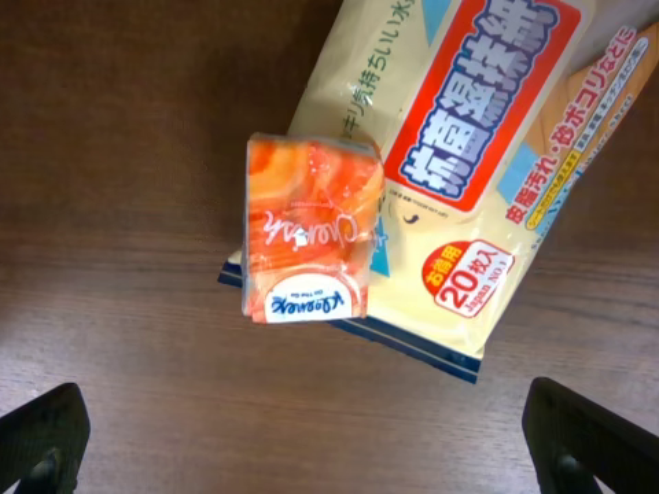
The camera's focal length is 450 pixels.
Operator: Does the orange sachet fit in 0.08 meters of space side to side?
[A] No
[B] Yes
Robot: [B] Yes
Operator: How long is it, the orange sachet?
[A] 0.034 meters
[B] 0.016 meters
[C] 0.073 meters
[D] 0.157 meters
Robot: [C] 0.073 meters
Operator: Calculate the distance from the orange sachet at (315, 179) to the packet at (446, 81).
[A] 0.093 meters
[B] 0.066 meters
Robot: [B] 0.066 meters
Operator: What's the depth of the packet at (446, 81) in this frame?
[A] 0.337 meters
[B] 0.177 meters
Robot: [B] 0.177 meters
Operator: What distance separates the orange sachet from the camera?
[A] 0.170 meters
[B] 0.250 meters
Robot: [A] 0.170 meters
